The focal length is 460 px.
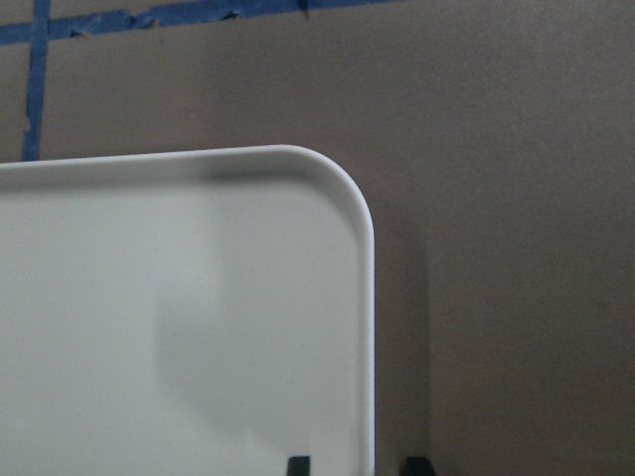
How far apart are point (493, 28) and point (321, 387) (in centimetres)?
13.9

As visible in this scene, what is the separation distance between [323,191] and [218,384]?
0.081 metres

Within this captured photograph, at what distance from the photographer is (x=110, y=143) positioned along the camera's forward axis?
19.9cm

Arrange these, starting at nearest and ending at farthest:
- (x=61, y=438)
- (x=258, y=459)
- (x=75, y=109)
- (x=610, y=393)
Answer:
(x=610, y=393)
(x=258, y=459)
(x=61, y=438)
(x=75, y=109)

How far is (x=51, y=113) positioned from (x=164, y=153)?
65 millimetres

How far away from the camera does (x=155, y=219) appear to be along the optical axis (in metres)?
0.186

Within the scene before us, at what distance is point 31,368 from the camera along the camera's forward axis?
0.630ft

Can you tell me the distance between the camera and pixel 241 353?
17.0cm

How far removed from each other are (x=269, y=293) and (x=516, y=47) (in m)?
0.122

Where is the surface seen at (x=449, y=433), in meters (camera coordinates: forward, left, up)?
(0.153, -0.044, -0.066)

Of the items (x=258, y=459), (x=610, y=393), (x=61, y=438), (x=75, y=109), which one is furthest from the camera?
(x=75, y=109)

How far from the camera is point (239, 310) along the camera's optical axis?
17.2 centimetres

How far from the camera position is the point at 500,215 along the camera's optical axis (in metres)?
0.154

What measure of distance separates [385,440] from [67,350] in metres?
0.132

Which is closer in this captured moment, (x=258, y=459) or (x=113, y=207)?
(x=258, y=459)

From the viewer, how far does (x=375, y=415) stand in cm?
15.9

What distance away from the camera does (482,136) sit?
0.158 meters

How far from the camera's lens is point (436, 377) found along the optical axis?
0.510 ft

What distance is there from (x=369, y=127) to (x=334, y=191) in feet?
0.089

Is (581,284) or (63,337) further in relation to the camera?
(63,337)

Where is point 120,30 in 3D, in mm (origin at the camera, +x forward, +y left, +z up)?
(203, 88, 91)

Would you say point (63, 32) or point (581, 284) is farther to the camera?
point (63, 32)

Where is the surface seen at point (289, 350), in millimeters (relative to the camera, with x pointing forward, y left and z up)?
(166, 11, -41)
